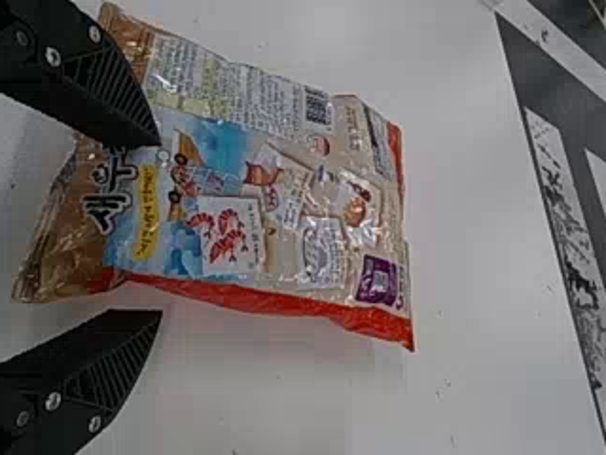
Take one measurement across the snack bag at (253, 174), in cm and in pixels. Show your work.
Physical span ≈ 18.7 cm
Edges: (74, 153), (401, 193)
Span in pixels = √((401 - 74)² + (193 - 153)²) = 329 px
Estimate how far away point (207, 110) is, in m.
0.21
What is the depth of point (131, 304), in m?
0.20
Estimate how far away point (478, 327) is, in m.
0.34
